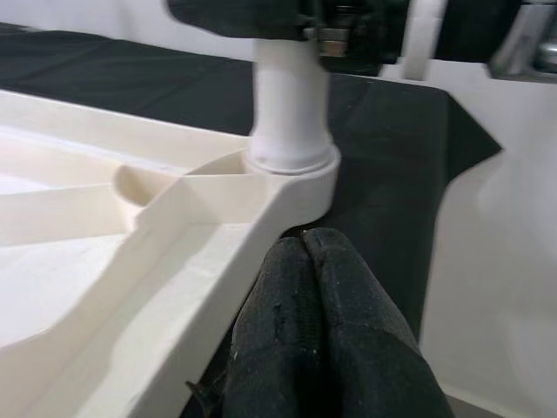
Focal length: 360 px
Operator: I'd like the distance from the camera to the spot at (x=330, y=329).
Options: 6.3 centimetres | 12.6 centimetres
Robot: 6.3 centimetres
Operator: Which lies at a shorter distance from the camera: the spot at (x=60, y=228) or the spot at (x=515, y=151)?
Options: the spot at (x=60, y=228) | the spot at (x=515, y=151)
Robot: the spot at (x=60, y=228)
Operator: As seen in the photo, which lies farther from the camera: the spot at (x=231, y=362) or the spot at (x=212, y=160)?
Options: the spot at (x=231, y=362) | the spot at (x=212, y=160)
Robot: the spot at (x=212, y=160)
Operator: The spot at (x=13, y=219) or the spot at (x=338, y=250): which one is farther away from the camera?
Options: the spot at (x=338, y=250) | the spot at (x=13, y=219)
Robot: the spot at (x=13, y=219)
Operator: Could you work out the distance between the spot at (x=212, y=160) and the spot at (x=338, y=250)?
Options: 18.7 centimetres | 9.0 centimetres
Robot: 18.7 centimetres
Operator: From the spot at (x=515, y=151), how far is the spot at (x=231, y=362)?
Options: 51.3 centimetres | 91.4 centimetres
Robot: 51.3 centimetres
